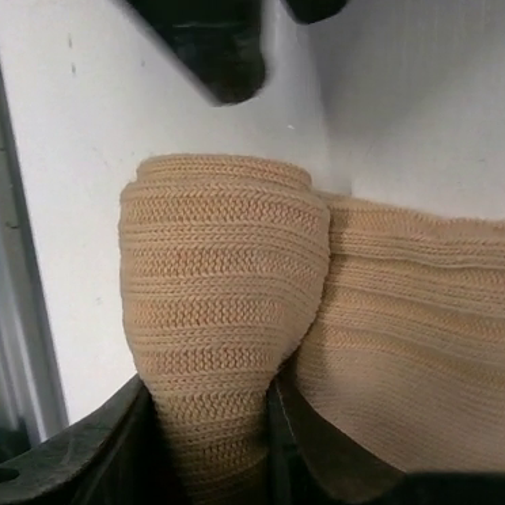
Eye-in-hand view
In this picture, how far from the camera is the tan knit sock at (226, 253)? Answer in m.
0.108 m
How far apart sideways are the gripper tips and the tan knit sock at (226, 253), and in what direction? Answer in m.
Right by 0.004 m
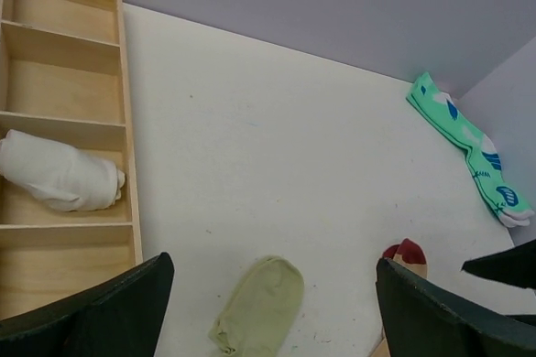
In this picture, how far from the camera is the white roll at (70, 178)? Answer in m.
0.320 m
How far apart sideways are the gripper tips and the white roll at (70, 178), and in what direction? Answer in m.
Left by 0.192 m
